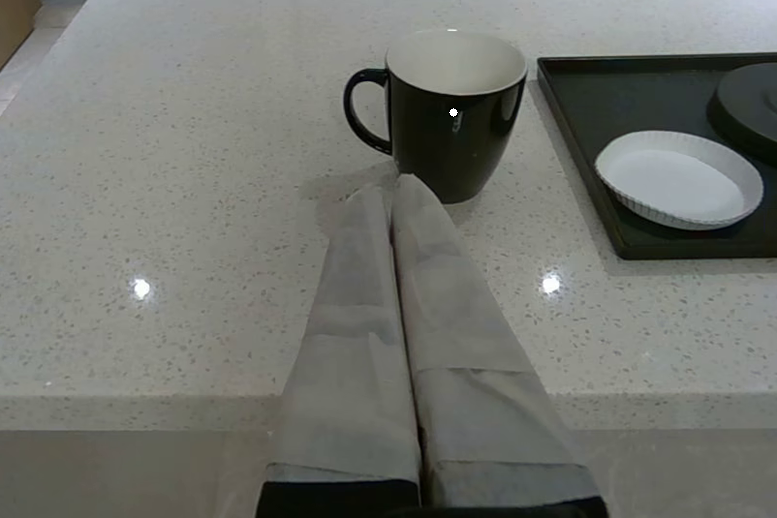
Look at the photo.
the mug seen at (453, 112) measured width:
0.10 metres
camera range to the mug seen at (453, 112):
0.38 metres
